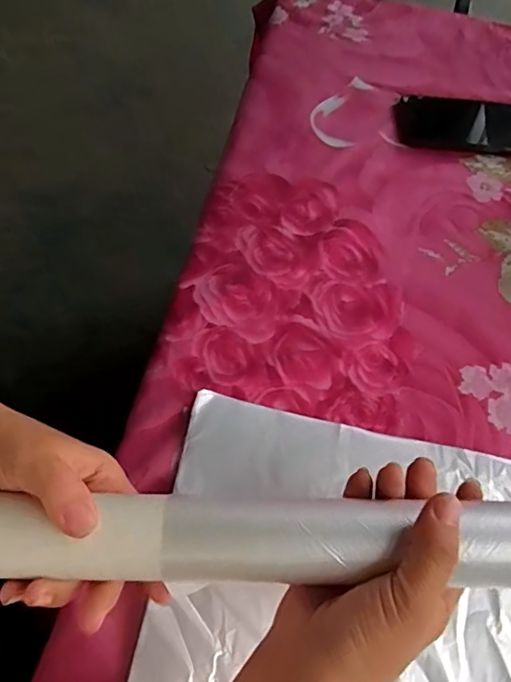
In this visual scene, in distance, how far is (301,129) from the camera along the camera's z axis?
555mm

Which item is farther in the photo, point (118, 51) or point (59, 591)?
point (118, 51)

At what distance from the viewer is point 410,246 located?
493 millimetres

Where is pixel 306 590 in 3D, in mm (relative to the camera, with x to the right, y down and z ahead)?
(25, 121, 257)

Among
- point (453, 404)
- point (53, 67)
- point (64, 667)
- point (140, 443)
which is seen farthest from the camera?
point (53, 67)

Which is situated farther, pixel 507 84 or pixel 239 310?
pixel 507 84

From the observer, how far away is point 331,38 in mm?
631

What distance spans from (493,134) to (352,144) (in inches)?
6.08

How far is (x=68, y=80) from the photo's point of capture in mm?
1472

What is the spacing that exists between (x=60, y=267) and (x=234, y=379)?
3.192ft

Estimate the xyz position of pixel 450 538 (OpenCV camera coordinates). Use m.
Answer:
(0.087, 0.088, 0.235)

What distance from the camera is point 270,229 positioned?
489 mm

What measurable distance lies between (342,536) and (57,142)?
4.561 ft

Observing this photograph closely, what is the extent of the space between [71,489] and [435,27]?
0.692 meters

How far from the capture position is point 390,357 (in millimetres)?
437

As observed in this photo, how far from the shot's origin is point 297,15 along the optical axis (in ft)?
2.139

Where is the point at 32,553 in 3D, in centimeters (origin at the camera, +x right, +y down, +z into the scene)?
(-10.1, 9.5, 23.6)

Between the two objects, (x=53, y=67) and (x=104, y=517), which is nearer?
(x=104, y=517)

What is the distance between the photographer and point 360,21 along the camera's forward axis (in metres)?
0.645

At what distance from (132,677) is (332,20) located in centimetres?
70.1

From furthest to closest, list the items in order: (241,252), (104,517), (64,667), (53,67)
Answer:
(53,67)
(241,252)
(64,667)
(104,517)

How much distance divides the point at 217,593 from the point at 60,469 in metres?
0.153

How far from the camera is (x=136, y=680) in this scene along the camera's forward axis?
1.026 ft
